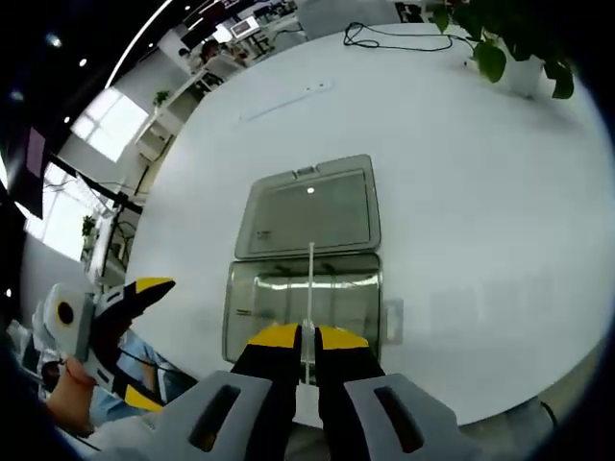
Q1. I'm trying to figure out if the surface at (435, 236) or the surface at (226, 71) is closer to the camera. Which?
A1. the surface at (435, 236)

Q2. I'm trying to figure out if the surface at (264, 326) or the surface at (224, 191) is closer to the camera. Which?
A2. the surface at (264, 326)

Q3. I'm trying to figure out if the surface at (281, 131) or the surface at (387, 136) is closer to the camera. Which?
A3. the surface at (387, 136)

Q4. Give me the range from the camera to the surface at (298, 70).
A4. 467 mm

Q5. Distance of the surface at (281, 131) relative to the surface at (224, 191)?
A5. 159 mm

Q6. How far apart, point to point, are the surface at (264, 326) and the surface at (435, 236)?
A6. 217 mm

